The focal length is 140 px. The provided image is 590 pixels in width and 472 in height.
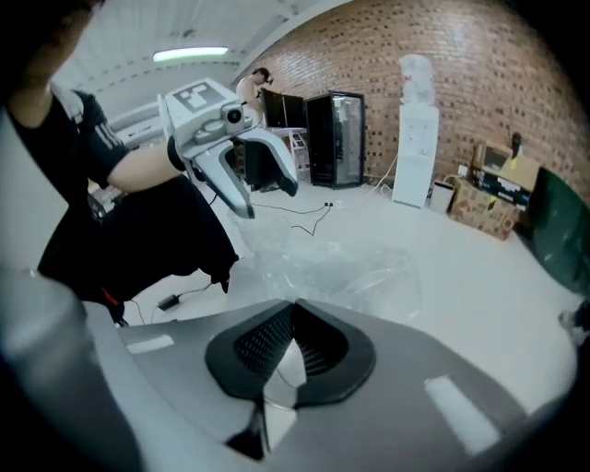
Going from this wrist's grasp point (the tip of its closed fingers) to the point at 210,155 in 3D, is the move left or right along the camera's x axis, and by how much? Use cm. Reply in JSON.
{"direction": "left", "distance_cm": 8.9}

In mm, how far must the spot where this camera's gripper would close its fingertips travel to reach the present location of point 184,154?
184

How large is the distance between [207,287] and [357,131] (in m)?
1.89

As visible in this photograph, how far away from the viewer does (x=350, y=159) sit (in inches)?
56.33

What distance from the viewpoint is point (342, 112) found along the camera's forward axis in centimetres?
112.2

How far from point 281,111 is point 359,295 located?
2052 mm

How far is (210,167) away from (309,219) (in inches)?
37.46

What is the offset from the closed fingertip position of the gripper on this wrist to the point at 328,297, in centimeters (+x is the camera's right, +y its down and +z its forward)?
(14.0, 21.6, 41.8)

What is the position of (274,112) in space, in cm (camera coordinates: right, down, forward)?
(-25.6, -141.4, 134.1)

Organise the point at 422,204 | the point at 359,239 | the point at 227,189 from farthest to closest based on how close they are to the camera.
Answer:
the point at 422,204 → the point at 359,239 → the point at 227,189

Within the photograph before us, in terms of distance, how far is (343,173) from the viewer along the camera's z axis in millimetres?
1503

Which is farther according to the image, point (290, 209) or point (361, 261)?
point (290, 209)

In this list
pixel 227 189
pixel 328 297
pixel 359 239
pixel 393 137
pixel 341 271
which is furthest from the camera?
pixel 393 137

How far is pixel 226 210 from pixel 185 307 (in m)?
1.19

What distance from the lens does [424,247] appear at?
0.63 meters

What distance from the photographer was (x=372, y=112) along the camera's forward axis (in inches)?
44.24

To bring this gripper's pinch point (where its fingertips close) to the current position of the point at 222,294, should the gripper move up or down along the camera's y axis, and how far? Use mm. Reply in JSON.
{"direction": "down", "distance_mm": 259}

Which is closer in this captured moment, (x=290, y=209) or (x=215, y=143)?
(x=215, y=143)

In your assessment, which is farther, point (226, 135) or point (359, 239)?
point (359, 239)

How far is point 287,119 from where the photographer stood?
1544 mm

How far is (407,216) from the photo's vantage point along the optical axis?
91.9 cm

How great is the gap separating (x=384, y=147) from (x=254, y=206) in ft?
5.26

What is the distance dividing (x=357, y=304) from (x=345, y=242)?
37.9 cm

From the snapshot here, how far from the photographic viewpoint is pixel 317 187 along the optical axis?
1.71 meters

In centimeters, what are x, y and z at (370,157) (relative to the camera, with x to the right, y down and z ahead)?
(89.9, -89.6, 145.0)

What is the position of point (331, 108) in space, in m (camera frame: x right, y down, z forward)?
(0.357, -1.234, 1.103)

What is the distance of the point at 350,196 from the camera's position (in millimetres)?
1341
